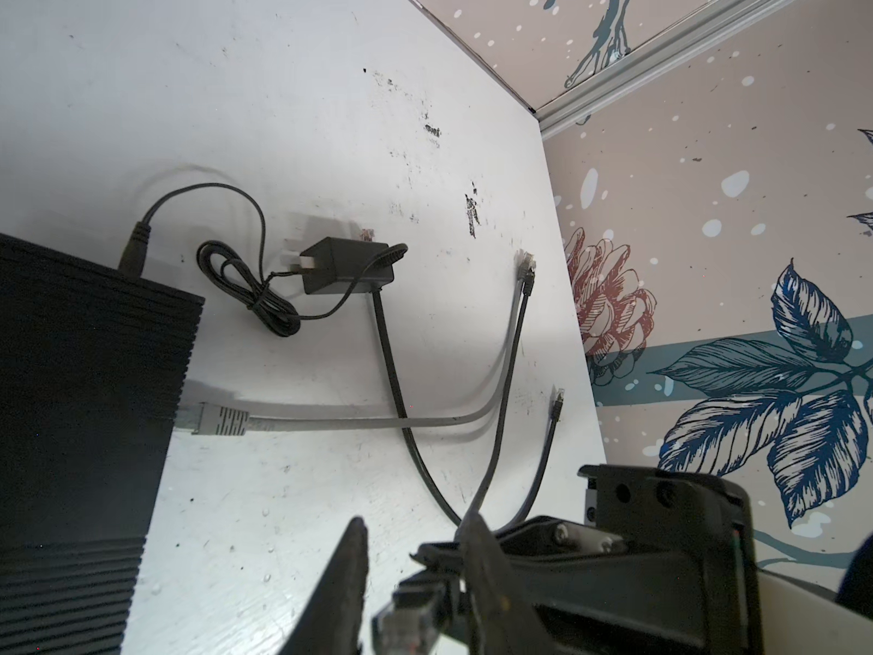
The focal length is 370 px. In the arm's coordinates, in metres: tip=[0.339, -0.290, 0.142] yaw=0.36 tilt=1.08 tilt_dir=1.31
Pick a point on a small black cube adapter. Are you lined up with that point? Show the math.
Small black cube adapter: pixel (338, 255)
Going straight down, the gripper lands at: (210, 499)
Gap right in the picture ~ 0.035 m
Gap up in the picture ~ 0.122 m
Picture right, in the arm's axes = (cos(yaw), sin(yaw)) = (cos(0.36), sin(0.36)) = (0.936, 0.352)
Picture up, in the arm's axes = (-sin(yaw), cos(yaw)) = (-0.352, 0.936)
Move = gap right * picture right + gap up * picture up = 0.035 * (0.936, 0.352) + 0.122 * (-0.352, 0.936) = (-0.010, 0.127) m
Goal = tip + move = (0.339, -0.290) + (-0.010, 0.127) = (0.329, -0.163) m
Length of the move = sqrt((-0.010)**2 + 0.127**2) = 0.127 m
Lined up (within 0.02 m)? 0.127 >= 0.02, so no
